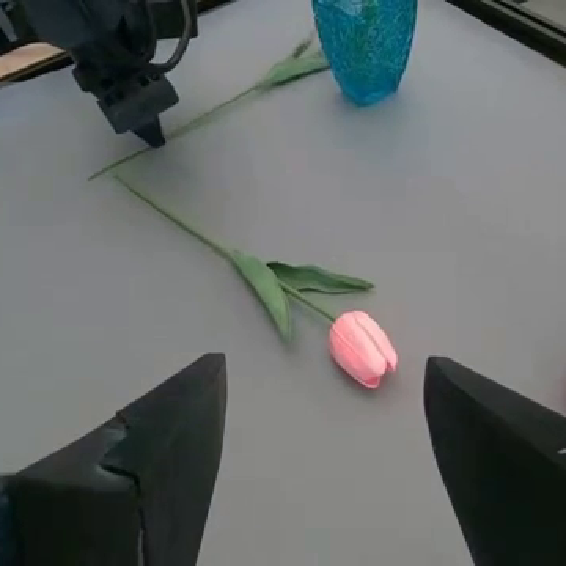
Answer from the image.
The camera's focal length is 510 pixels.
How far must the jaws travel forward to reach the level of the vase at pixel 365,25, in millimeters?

Roughly 355mm ahead of the tips.

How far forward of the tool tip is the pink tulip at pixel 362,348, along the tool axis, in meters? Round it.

0.17m forward.

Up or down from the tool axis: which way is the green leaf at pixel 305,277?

It's down in the gripper's frame.

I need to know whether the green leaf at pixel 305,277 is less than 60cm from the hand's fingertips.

Yep.

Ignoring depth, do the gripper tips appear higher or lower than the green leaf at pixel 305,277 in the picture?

In the picture, the gripper tips appear lower than the green leaf at pixel 305,277.

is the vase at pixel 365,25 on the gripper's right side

Yep.

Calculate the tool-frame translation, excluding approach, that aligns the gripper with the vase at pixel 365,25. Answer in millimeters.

It's 55mm to the right and 109mm up.

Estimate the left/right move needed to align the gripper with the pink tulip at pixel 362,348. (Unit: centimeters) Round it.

Estimate: 4cm to the right.

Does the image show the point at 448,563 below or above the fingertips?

The point at 448,563 appears below the fingertips in the image.

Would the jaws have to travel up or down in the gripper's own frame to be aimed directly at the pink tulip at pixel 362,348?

It's down.

